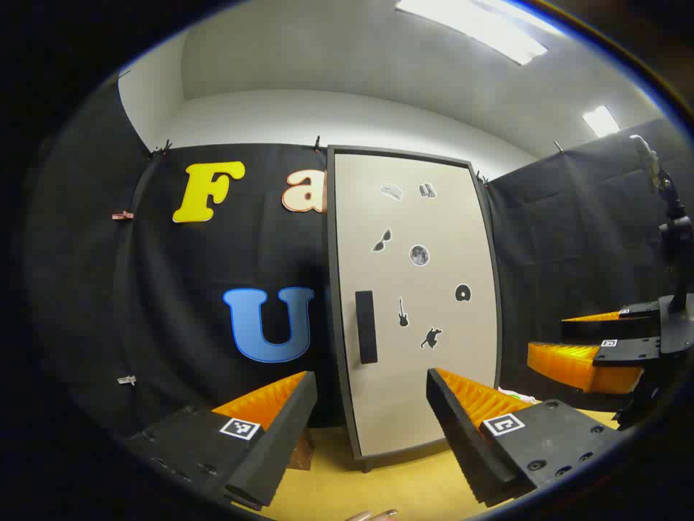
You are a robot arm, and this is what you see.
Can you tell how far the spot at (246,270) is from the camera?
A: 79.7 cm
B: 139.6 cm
A

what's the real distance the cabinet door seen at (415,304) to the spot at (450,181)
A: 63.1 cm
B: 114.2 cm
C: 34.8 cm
C

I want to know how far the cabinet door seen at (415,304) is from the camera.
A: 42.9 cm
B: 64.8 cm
A

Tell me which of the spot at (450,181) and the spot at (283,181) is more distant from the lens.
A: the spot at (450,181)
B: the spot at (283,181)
B

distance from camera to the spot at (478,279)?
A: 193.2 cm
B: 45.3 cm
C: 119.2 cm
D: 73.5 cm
B

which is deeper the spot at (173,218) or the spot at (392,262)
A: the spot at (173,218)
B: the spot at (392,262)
A

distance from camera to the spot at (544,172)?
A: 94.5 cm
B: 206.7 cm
A

